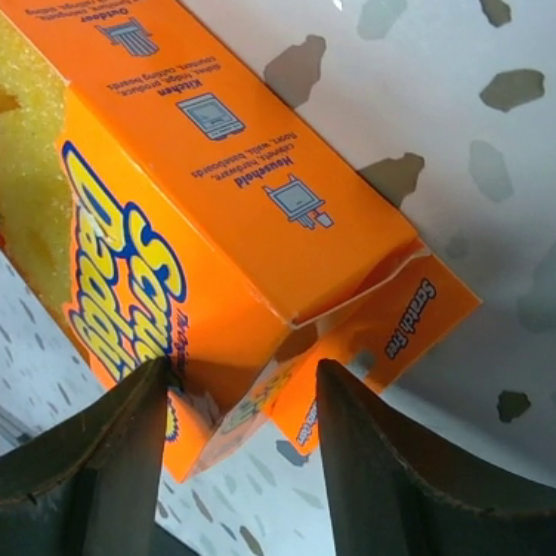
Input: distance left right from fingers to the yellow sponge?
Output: It comes to 5.2cm left.
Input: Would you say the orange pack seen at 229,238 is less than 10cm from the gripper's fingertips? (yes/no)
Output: Yes
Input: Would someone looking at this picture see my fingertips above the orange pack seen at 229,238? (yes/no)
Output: No.
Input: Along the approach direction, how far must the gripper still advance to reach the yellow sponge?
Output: Roughly 4.0cm ahead of the tips.
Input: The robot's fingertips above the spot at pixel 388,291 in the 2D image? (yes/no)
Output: No.
